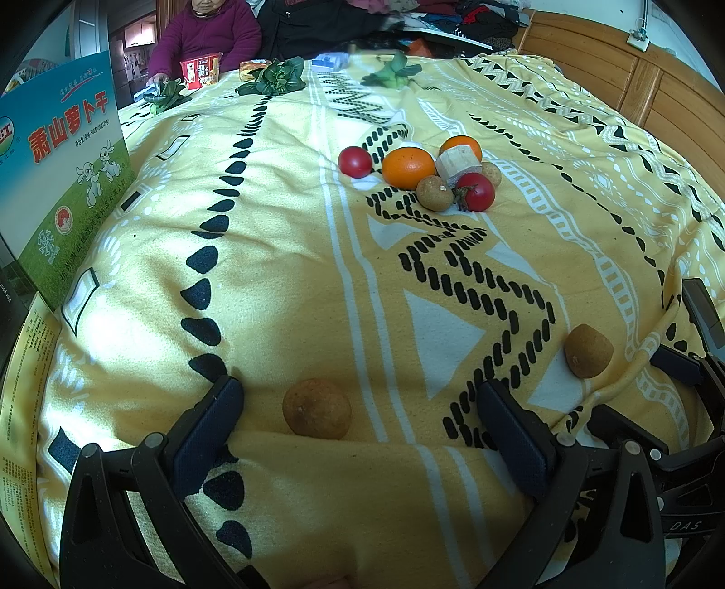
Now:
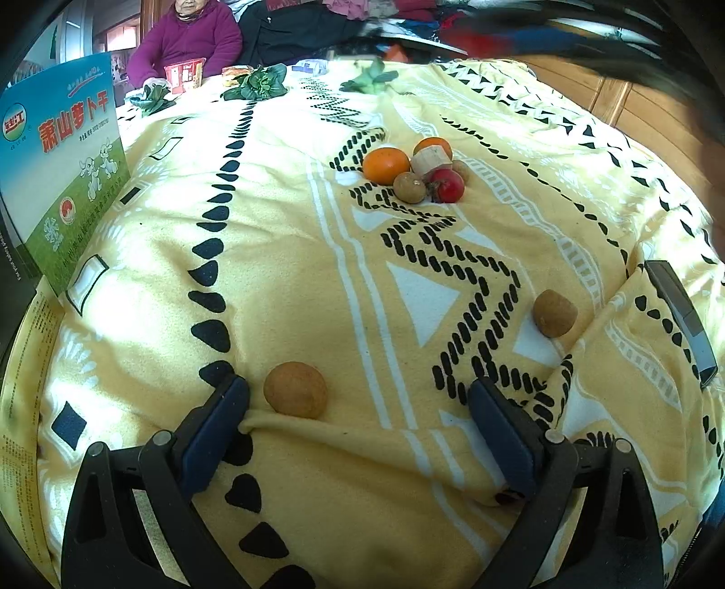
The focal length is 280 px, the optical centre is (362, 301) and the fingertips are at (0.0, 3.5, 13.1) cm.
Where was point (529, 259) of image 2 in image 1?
[567, 284]
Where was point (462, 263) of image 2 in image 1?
[492, 292]
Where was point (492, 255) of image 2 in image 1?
[526, 281]
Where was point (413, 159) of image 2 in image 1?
[438, 160]
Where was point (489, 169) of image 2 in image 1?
[522, 173]
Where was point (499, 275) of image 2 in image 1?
[533, 308]
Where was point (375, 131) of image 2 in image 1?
[397, 127]
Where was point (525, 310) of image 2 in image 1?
[556, 348]
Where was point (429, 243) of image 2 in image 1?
[456, 266]
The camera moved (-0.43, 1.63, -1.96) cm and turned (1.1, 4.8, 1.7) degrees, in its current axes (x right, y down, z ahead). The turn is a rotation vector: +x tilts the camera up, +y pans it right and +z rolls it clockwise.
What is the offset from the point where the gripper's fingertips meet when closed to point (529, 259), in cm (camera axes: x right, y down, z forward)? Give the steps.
Match in image 1: (567, 284)
Lens distortion: too large to triangulate
Depth ≈ 15.3 cm
Right of the camera ≈ 10.6 cm
Down from the camera ≈ -2.7 cm
From the fingertips = (right, down, depth) − fingertips = (10.6, -2.7, 15.3) − (0.0, 3.5, 13.1) = (10.6, -6.2, 2.2) cm
Between the fingers? no
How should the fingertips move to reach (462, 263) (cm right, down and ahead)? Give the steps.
Match in image 1: (492, 292)
Lens distortion: small
Without the rotation = (492, 292) rotated by (-1.1, -4.8, -1.7) degrees = (464, 294)
Parallax in y = 294 − 263 = 31 px
Pixels from centre = 294 − 301 = -7 px
Depth = (focal length × move down − pixels from centre × move ahead) ÷ parallax = (280 × 1.63 − (-7) × (-1.96)) ÷ 31 = (456.4 − 13.72) ÷ 31 = 442.68 ÷ 31 = 14.3 cm
Right of the camera ≈ 5.4 cm
Down from the camera ≈ -2.1 cm
From the fingertips = (right, down, depth) − fingertips = (5.4, -2.1, 14.3) − (0.0, 3.5, 13.1) = (5.4, -5.6, 1.2) cm
Between the fingers? no
